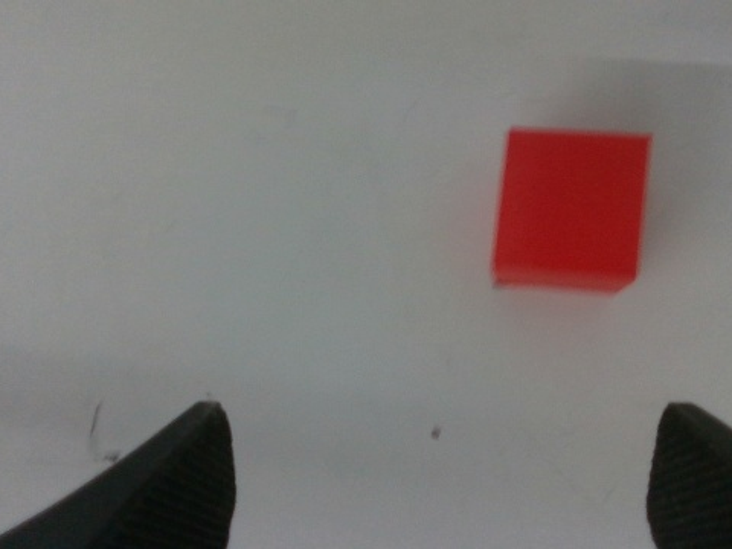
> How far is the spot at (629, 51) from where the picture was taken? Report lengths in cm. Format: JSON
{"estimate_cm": 28.6}
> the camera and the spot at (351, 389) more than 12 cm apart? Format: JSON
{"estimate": true}
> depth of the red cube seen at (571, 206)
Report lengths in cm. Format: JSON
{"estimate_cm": 24.0}
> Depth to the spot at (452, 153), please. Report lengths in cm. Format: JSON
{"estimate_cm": 29.6}
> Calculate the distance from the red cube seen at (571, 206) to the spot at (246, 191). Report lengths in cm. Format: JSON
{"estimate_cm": 14.5}
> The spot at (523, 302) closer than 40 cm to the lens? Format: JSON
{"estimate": true}
